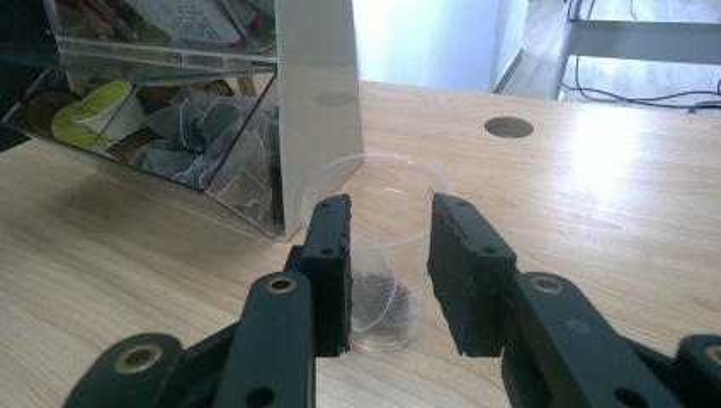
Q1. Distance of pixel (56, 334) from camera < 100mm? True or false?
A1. false

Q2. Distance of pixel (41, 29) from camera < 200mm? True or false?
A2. false

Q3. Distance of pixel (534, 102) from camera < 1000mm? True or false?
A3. true

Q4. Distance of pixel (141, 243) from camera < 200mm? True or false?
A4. false

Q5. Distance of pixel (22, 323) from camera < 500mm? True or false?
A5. true

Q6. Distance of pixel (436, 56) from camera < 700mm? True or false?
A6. false

